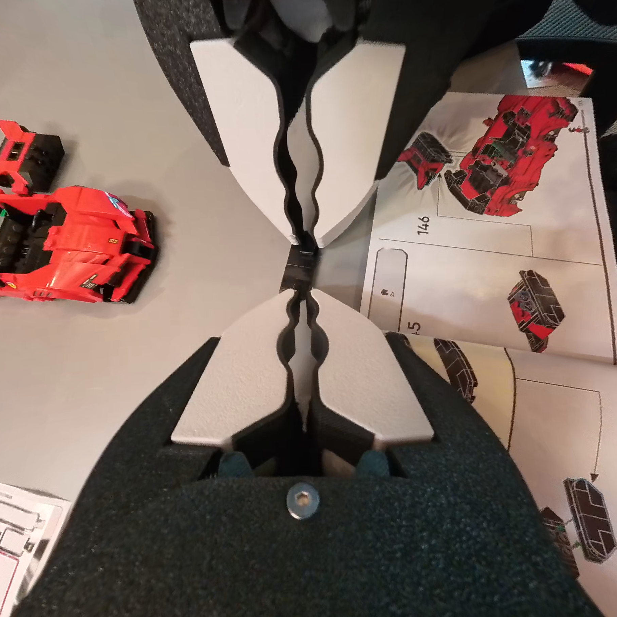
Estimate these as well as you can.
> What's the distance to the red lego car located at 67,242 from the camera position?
Looks like 6.0 in.
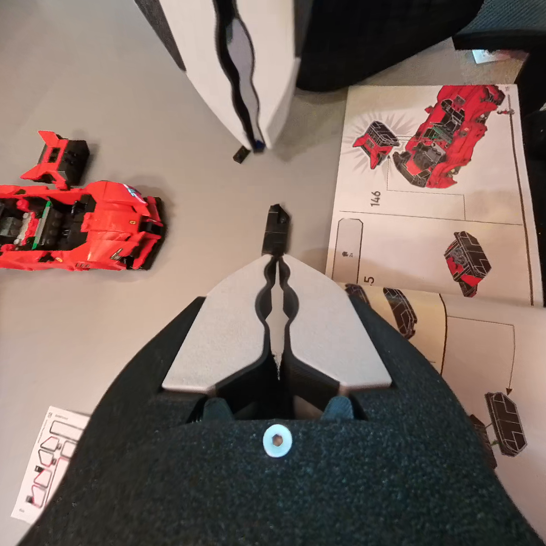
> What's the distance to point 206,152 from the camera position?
Looks like 8.4 in.
